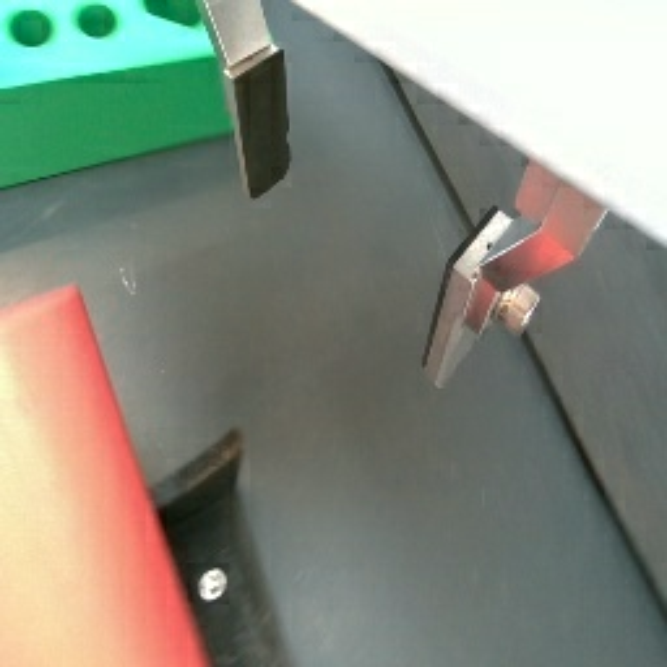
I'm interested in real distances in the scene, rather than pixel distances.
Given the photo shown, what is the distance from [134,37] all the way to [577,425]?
12.66 inches

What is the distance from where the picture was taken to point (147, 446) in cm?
20.5

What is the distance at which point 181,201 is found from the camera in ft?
0.837

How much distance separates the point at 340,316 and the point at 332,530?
9.6 centimetres

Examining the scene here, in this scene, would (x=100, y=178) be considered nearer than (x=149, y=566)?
No

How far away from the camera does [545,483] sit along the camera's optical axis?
25.4 centimetres

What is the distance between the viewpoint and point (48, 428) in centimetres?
9.9

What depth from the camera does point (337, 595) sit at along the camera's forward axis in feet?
0.668

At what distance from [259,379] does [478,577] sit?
14.7cm

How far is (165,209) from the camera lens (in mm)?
251

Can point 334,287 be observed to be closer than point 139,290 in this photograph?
No

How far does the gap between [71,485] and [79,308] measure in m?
0.035

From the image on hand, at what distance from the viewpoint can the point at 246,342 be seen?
23.6cm

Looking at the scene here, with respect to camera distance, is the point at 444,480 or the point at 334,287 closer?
the point at 444,480

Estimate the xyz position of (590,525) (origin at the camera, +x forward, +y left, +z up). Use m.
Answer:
(0.251, -0.165, -0.090)

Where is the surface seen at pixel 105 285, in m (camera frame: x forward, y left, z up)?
(0.226, 0.123, 0.020)

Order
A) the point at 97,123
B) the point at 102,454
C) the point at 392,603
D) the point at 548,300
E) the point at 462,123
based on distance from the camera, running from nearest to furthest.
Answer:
the point at 102,454 → the point at 392,603 → the point at 97,123 → the point at 548,300 → the point at 462,123

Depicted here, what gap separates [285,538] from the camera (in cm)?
20.7

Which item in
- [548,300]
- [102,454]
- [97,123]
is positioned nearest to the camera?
[102,454]

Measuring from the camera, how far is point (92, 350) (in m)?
0.111

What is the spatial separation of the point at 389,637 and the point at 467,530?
0.210 feet

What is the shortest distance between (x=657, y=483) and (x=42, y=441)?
1.008 feet

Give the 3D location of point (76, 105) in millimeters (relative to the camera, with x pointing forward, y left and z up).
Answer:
(216, 134, 92)
